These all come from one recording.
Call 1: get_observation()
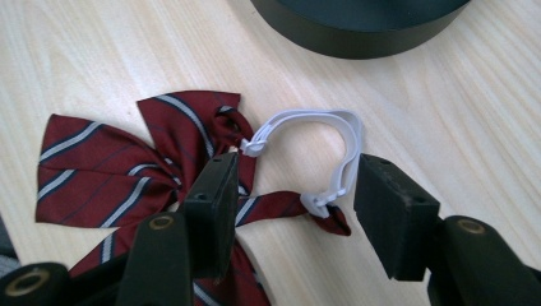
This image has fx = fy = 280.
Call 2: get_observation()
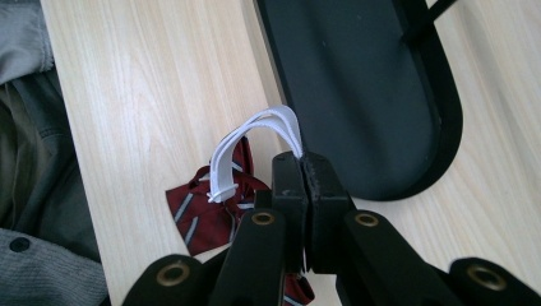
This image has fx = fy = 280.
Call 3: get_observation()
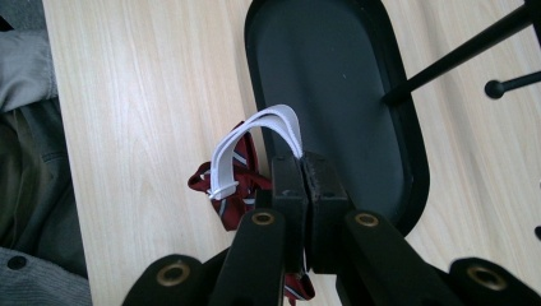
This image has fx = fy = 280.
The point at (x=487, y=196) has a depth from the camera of 0.307 metres.
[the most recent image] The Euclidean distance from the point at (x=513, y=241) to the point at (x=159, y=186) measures 0.388 metres.
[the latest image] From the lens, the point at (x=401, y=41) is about 0.319 metres away.
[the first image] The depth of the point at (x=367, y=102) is 0.163 metres.
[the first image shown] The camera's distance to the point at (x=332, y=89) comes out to 0.165 metres.
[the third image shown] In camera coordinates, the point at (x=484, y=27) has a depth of 0.328 metres.
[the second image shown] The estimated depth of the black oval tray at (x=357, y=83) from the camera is 0.277 metres.
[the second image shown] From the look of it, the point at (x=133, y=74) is 0.267 metres from the camera.
